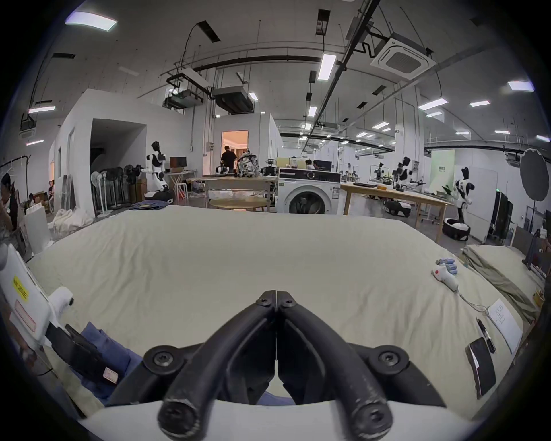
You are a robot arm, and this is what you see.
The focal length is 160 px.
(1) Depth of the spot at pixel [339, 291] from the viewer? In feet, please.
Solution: 1.2
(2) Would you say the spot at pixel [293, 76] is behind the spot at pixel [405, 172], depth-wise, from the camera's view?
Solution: yes
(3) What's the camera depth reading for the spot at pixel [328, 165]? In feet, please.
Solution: 24.2
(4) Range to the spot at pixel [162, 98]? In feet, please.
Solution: 12.7
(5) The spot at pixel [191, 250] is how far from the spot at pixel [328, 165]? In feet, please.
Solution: 26.1
